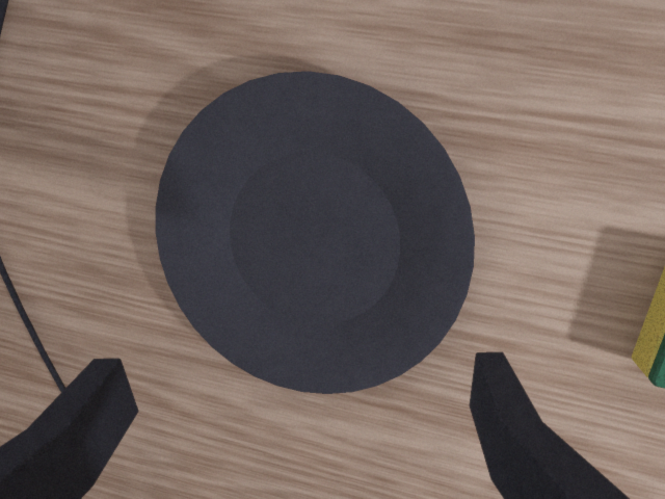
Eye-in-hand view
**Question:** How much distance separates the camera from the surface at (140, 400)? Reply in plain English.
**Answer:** It's 30.7 centimeters away.

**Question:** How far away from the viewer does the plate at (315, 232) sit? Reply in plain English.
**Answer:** Looks like 23.7 centimeters.

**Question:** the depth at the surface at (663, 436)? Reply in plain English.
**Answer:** Depth: 22.0 centimeters.

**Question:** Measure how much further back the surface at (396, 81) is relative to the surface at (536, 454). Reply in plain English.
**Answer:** Around 11.7 centimeters, I think.

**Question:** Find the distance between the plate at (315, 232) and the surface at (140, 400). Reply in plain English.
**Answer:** Around 18.3 centimeters, point to point.

